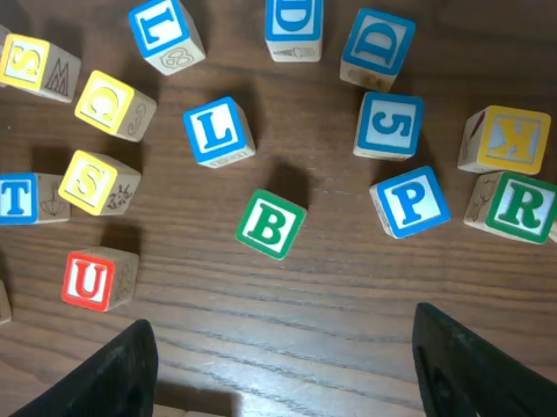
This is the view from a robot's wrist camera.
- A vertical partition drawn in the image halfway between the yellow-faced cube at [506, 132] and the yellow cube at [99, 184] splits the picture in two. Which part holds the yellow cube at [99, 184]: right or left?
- left
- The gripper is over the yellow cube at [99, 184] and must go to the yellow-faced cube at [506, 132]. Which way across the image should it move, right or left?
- right
